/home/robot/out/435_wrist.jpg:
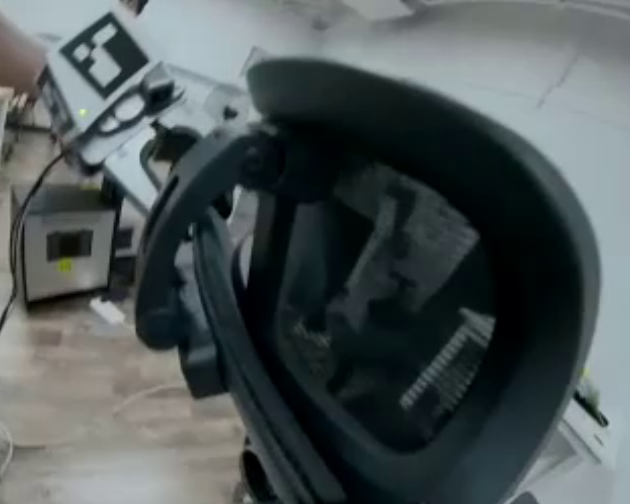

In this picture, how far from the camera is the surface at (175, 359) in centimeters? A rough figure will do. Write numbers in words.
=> One hundred twenty-five centimetres.
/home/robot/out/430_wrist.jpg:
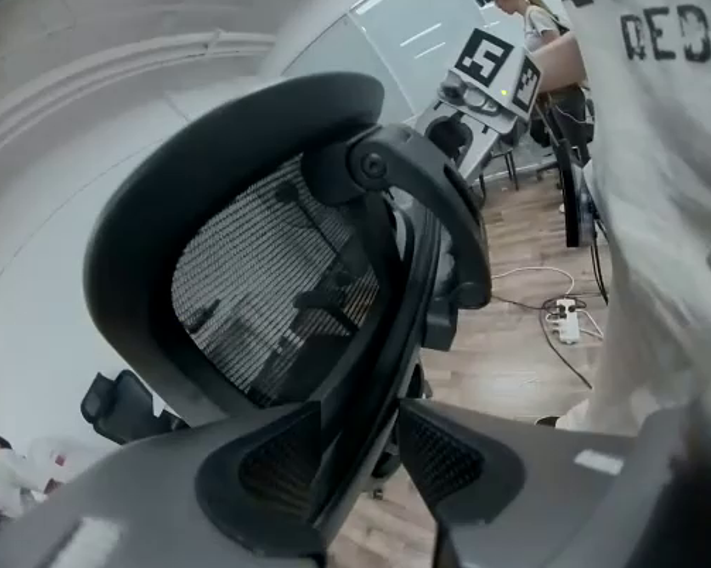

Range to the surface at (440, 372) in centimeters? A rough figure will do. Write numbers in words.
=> Ninety-nine centimetres.
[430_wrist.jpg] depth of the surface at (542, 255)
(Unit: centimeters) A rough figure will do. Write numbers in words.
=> One hundred eight centimetres.
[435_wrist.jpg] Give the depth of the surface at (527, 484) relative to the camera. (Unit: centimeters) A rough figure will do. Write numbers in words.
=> One hundred thirteen centimetres.
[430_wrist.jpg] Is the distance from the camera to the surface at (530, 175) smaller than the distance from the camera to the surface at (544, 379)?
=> No.
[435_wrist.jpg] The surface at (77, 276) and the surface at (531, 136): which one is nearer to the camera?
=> The surface at (77, 276).
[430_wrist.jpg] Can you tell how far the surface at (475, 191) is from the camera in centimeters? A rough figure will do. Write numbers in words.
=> One hundred ninety centimetres.
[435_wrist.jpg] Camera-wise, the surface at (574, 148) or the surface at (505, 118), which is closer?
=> The surface at (574, 148).
